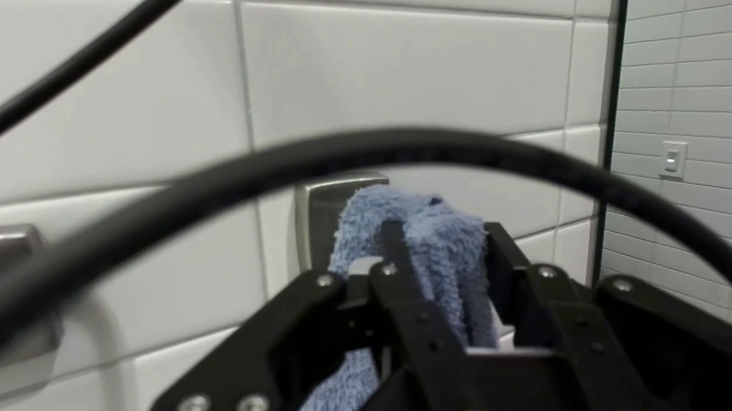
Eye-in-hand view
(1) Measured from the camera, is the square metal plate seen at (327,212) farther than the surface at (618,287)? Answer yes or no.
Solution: yes
